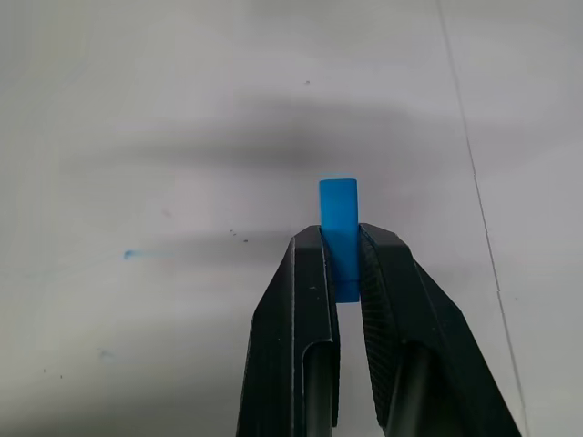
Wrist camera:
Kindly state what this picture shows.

The picture shows a black two-fingered gripper with a small blue rectangular block between its fingers, above a pale surface marked with specks and a thin line.

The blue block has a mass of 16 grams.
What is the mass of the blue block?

16 grams

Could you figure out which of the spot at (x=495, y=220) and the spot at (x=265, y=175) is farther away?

the spot at (x=495, y=220)

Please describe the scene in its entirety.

Two black gripper fingers reach in from the bottom of the view and are positioned on either side of a blue rectangular block. Beneath them is a pale, whitish surface with soft shadows, small dark specks and a few faint blue marks. A thin dark line runs down the right side of the surface.

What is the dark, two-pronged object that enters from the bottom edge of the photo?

A robotic gripper

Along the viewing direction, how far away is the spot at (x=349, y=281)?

9.2 centimetres

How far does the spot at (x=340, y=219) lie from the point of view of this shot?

9.3 centimetres

